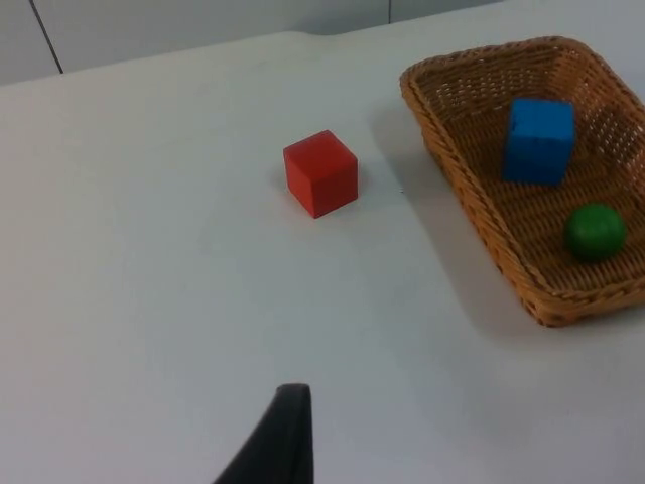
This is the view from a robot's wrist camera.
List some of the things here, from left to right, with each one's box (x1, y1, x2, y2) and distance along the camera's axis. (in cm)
- red cube: [284, 130, 358, 218]; 51.7 cm
- brown wicker basket: [401, 37, 645, 326]; 60.2 cm
- blue cube: [503, 99, 574, 186]; 51.1 cm
- green ball: [564, 204, 626, 262]; 45.9 cm

